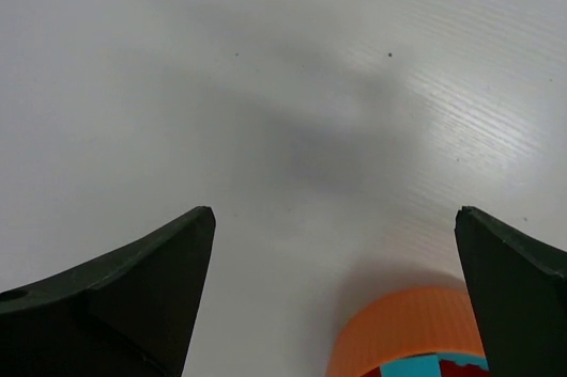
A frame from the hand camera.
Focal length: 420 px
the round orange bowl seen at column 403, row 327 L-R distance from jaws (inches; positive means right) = +1.5
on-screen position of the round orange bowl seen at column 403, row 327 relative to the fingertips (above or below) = below
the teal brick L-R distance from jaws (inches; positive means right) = +1.5
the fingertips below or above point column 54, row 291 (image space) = above
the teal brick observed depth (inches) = 8.8
